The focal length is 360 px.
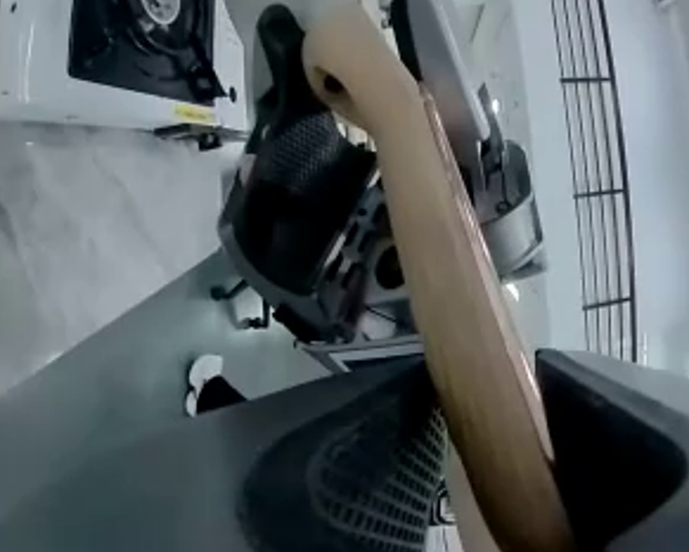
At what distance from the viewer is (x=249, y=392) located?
2037mm

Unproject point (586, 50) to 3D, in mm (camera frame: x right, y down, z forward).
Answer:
(2677, -2605, 2953)

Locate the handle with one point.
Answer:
(432,240)

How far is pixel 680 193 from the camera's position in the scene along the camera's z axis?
3151mm

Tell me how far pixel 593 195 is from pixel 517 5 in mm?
2519

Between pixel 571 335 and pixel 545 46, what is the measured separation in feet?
12.087

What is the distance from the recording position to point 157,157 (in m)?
0.441

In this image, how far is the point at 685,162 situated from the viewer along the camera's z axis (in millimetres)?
3012

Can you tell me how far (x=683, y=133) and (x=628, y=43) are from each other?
1451mm

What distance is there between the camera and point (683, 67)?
8.634ft

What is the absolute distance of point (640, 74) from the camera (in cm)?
284.8

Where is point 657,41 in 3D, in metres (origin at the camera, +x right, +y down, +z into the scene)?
(3.737, -2.864, 2.638)

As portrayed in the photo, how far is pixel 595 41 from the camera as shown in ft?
9.433

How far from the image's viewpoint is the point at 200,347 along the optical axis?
1.611 meters

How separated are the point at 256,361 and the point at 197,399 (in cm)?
71.3
